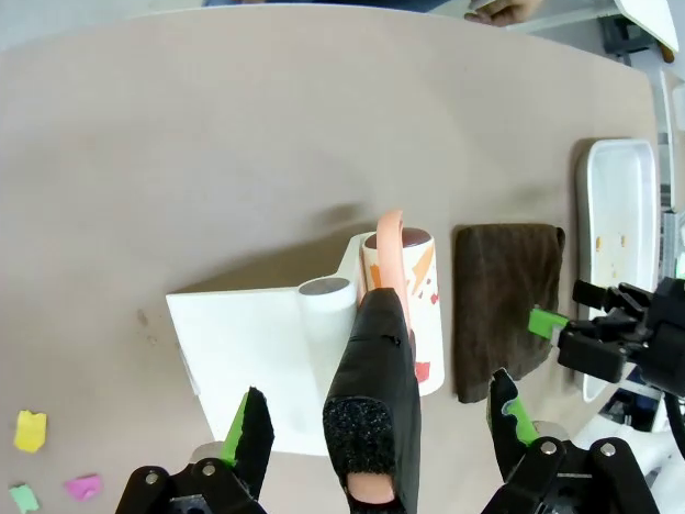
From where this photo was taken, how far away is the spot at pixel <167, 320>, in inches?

8.3 inches

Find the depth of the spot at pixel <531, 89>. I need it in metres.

0.353 metres

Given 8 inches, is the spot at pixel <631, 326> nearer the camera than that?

No

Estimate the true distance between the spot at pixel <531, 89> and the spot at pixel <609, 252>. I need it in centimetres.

29.0 centimetres

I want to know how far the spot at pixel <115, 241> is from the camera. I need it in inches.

7.5 inches

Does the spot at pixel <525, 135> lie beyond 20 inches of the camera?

No

